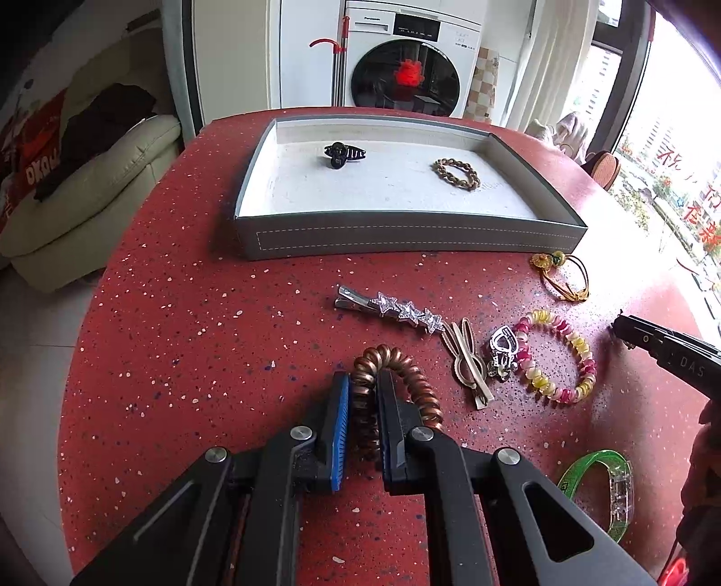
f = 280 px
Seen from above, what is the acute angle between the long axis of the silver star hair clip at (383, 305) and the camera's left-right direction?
Roughly 15°

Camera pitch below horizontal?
Roughly 53°

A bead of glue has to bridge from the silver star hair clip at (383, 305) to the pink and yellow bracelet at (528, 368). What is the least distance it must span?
Roughly 4.7 cm

